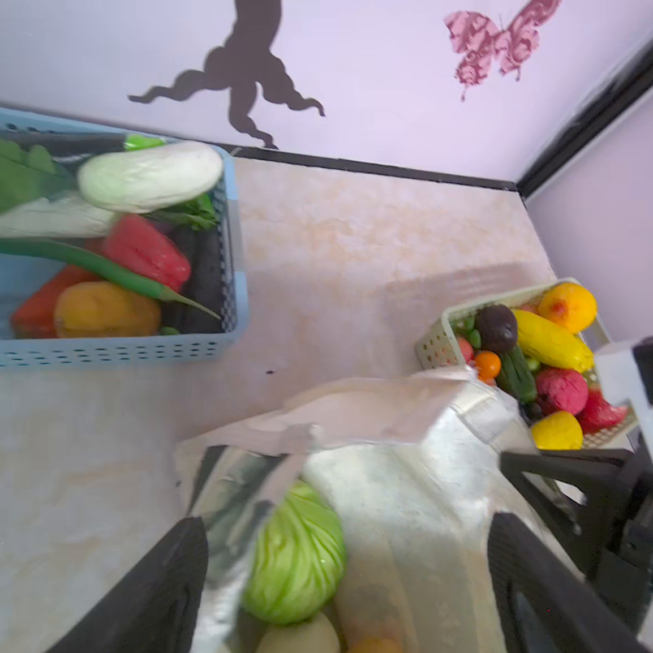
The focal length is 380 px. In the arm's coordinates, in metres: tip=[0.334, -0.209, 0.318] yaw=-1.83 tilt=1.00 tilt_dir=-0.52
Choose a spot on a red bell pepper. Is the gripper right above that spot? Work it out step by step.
Red bell pepper: at (140, 248)
Spot straight below the gripper: (217, 541)
Gap right in the picture ≈ -0.105 m
Gap up in the picture ≈ 0.217 m
Picture right, in the arm's axes = (cos(yaw), sin(yaw)) = (cos(-1.83), sin(-1.83)) = (-0.256, -0.967)
Picture up, in the arm's axes = (-sin(yaw), cos(yaw)) = (0.967, -0.256)
Move = gap right * picture right + gap up * picture up = -0.105 * (-0.256, -0.967) + 0.217 * (0.967, -0.256) = (0.237, 0.046) m
Target = tip + move = (0.334, -0.209) + (0.237, 0.046) = (0.571, -0.163) m
Length of the move = sqrt(0.237^2 + 0.046^2) = 0.241 m
Lined up (within 0.02 m)? 0.241 >= 0.02, so no
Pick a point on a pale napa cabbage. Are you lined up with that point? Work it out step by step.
Pale napa cabbage: at (299, 567)
Spot straight below the gripper: (217, 541)
Gap right in the picture ≈ 0.054 m
Gap up in the picture ≈ -0.017 m
Picture right, in the arm's axes = (cos(yaw), sin(yaw)) = (cos(-1.83), sin(-1.83)) = (-0.256, -0.967)
Picture up, in the arm's axes = (-sin(yaw), cos(yaw)) = (0.967, -0.256)
Move = gap right * picture right + gap up * picture up = 0.054 * (-0.256, -0.967) + (-0.017) * (0.967, -0.256) = (-0.030, -0.048) m
Target = tip + move = (0.334, -0.209) + (-0.030, -0.048) = (0.304, -0.257) m
Length of the move = sqrt((-0.030)^2 + (-0.048)^2) = 0.057 m
Lined up (within 0.02 m)? 0.057 >= 0.02, so no
